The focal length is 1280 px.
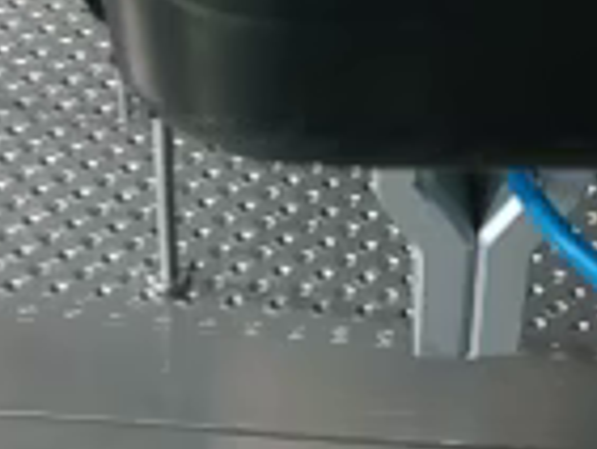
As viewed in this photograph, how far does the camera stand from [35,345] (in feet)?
1.86

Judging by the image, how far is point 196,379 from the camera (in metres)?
0.56

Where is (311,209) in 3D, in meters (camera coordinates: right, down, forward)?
(0.006, -0.007, 0.629)

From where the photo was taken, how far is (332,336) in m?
0.58

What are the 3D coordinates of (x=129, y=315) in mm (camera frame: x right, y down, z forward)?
(-76, 41, 580)

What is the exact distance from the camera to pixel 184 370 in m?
0.56

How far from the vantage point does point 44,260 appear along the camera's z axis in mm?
600

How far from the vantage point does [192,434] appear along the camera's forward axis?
0.54m

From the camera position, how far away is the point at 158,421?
0.54 meters

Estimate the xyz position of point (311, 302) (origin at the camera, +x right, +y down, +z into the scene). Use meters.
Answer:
(0.006, 0.036, 0.589)

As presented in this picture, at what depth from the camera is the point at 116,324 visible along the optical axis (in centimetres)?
57.7

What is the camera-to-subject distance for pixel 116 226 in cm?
61.7

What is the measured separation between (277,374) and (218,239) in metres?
0.08
